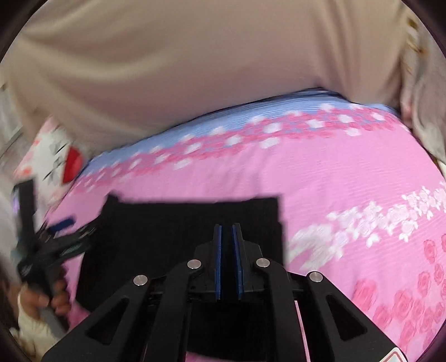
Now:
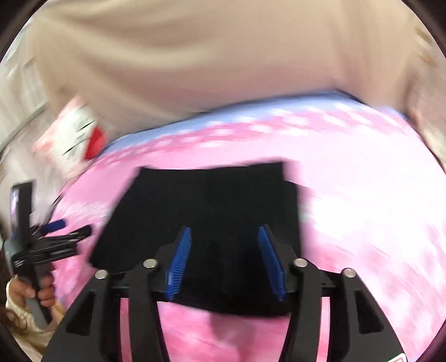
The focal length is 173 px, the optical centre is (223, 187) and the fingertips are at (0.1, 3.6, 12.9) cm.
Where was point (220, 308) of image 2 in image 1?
[203, 352]
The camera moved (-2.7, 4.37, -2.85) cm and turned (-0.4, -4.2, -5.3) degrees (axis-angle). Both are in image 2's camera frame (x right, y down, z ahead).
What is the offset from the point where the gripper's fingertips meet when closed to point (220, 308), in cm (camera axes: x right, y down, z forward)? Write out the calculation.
In image 1: (203, 352)
Lens distortion: too large to triangulate
Depth by eye ≈ 15.0 cm
Right of the camera ≈ -0.3 cm
Down from the camera ≈ 12.9 cm
Offset = (right, down, depth) - fingertips = (-0.3, 12.9, 15.0) - (0.1, 3.6, 12.9) = (-0.4, 9.3, 2.1) cm
Would the fingertips close on that exact spot? no
